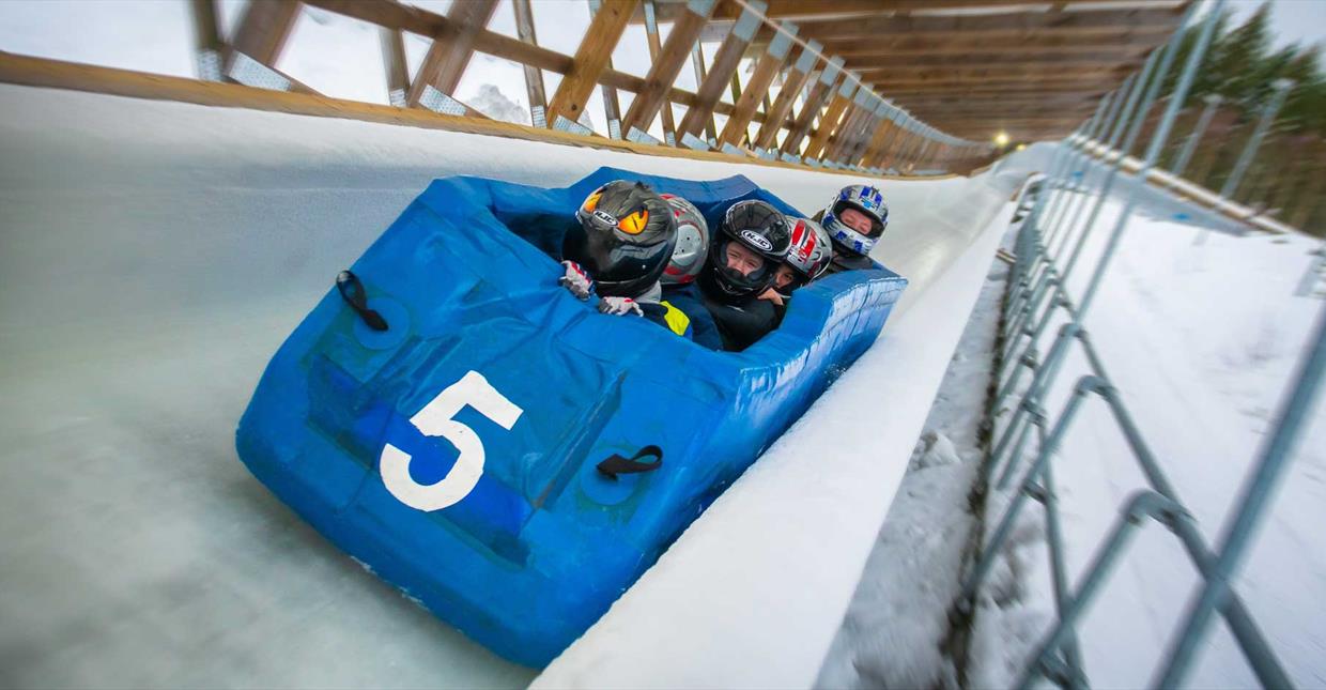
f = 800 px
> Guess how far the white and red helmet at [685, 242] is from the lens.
about 7.6ft
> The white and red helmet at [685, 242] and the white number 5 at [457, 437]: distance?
about 3.5ft
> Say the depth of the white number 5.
about 4.8ft
